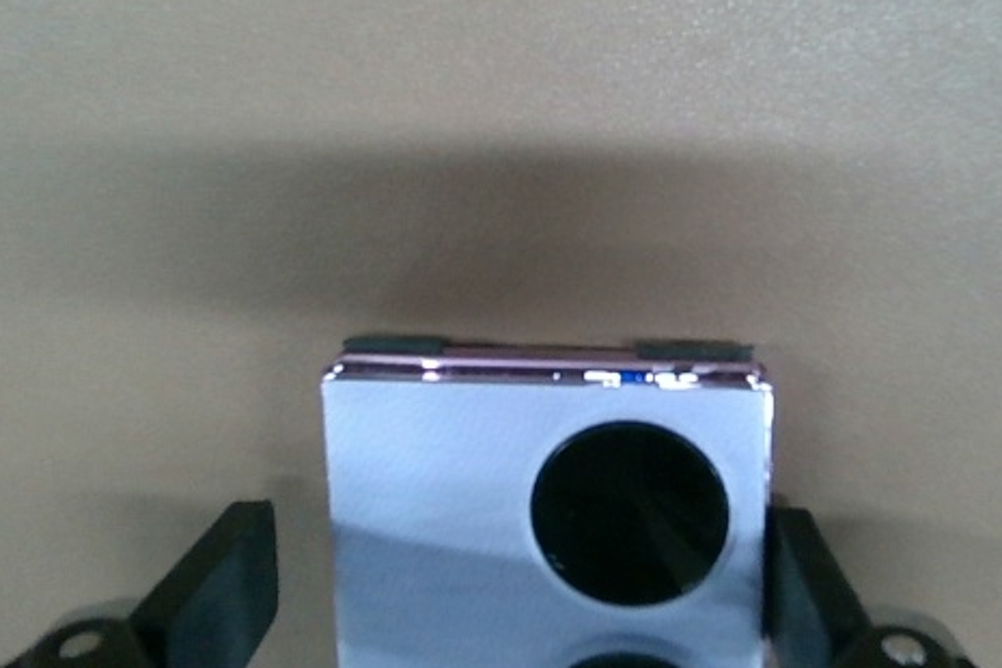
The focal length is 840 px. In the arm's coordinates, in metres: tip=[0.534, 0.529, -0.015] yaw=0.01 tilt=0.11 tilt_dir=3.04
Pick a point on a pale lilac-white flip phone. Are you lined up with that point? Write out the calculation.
Pale lilac-white flip phone: at (451, 565)
Going straight down, the gripper lands at: (528, 524)
Error right in the image ≈ -0.009 m
Error up in the image ≈ 0.004 m
Image right, in the arm's axes = (cos(yaw), sin(yaw)) = (cos(0.01), sin(0.01)) = (1.000, 0.010)
Image up, in the arm's axes = (-sin(yaw), cos(yaw)) = (-0.010, 1.000)
Move = error right * image right + error up * image up = -0.009 * (1.000, 0.010) + 0.004 * (-0.010, 1.000) = (-0.009, 0.004) m
Goal = tip + move = (0.534, 0.529) + (-0.009, 0.004) = (0.525, 0.533) m
Distance to move = sqrt((-0.009)^2 + 0.004^2) = 0.010 m
Lined up (within 0.02 m)? 0.010 < 0.02, so yes
